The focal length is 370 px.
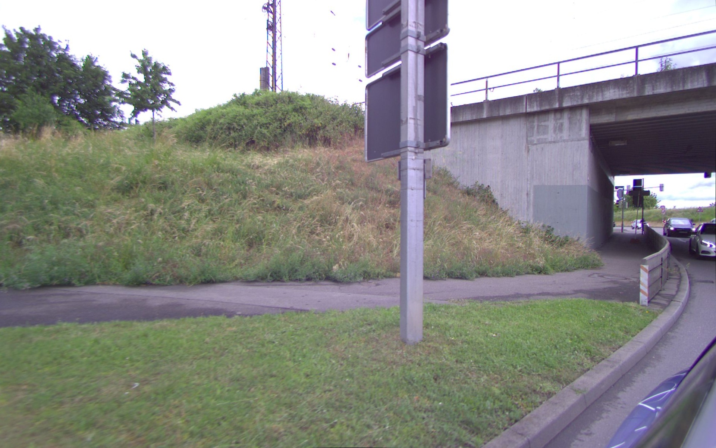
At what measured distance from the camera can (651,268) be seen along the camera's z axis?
6.41 meters

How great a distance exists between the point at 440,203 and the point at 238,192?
21.3 ft

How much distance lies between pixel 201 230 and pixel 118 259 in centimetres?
216

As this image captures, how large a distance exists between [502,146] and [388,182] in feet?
20.1

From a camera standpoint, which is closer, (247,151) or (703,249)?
(247,151)

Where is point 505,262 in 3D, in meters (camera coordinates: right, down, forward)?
(3.84, 1.03, 9.37)

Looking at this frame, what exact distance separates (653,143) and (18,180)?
2482 centimetres

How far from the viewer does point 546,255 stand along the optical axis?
11117 mm

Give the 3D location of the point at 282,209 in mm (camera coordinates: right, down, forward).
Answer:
(-1945, -271, 10232)

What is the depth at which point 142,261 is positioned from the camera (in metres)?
6.73

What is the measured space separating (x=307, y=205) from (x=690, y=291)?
8617 millimetres

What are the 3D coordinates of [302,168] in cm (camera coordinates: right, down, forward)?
(-177, -173, 1293)

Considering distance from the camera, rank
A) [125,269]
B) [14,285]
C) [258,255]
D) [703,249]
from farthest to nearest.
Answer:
1. [703,249]
2. [258,255]
3. [125,269]
4. [14,285]

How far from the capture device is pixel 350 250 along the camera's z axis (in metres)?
8.31

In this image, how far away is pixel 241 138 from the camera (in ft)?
51.4

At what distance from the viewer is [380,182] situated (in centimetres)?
1233

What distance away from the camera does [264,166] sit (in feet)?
40.9

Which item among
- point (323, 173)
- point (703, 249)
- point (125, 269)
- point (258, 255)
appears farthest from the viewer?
point (703, 249)

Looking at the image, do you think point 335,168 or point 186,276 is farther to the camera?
point 335,168

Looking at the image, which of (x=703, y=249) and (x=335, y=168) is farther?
(x=703, y=249)

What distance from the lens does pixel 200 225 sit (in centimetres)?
863

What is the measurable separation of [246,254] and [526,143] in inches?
483

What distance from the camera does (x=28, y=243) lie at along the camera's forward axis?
6.29 meters
